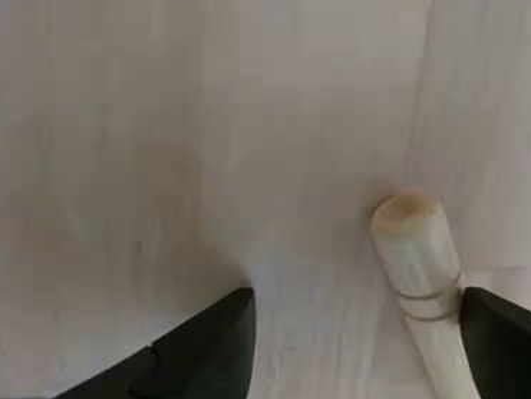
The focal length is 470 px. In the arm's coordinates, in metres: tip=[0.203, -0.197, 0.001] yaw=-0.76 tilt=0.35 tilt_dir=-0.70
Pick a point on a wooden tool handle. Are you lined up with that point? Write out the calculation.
Wooden tool handle: at (412, 236)
Spot straight below the gripper: (343, 291)
Gap right in the picture: about 0.011 m
Gap up in the picture: about 0.017 m
Picture right, in the arm's axes = (cos(yaw), sin(yaw)) = (cos(-0.76), sin(-0.76)) = (0.725, -0.689)
Picture up, in the arm's axes = (-sin(yaw), cos(yaw)) = (0.689, 0.725)
Move = gap right * picture right + gap up * picture up = 0.011 * (0.725, -0.689) + 0.017 * (0.689, 0.725) = (0.020, 0.005) m
Target = tip + move = (0.203, -0.197) + (0.020, 0.005) = (0.223, -0.192) m
Distance to move = sqrt(0.020^2 + 0.005^2) = 0.021 m
Lined up (within 0.02 m)? 0.021 >= 0.02, so no
